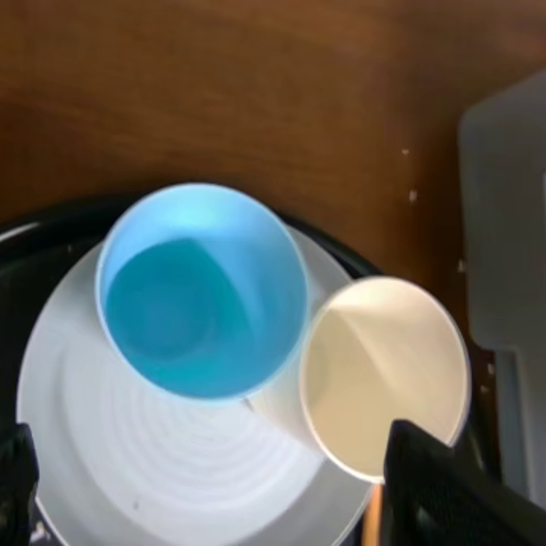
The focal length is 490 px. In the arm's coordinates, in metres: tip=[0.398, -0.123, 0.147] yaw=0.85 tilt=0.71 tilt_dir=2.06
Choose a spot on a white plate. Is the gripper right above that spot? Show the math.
White plate: pixel (172, 470)
Where the gripper would land: (120, 403)
Gap right in the picture ≈ 0.027 m
Gap up in the picture ≈ -0.032 m
Picture right, in the arm's axes = (cos(yaw), sin(yaw)) = (cos(0.85), sin(0.85)) = (0.660, 0.751)
Picture up, in the arm's axes = (-sin(yaw), cos(yaw)) = (-0.751, 0.660)
Move = gap right × picture right + gap up × picture up = 0.027 × (0.660, 0.751) + (-0.032) × (-0.751, 0.660) = (0.042, -0.001) m
New position = tip + move = (0.398, -0.123) + (0.042, -0.001) = (0.440, -0.124) m
Length of the move = √(0.042² + (-0.001)²) = 0.042 m
Lined up (within 0.02 m)? 0.042 ≥ 0.02, so no
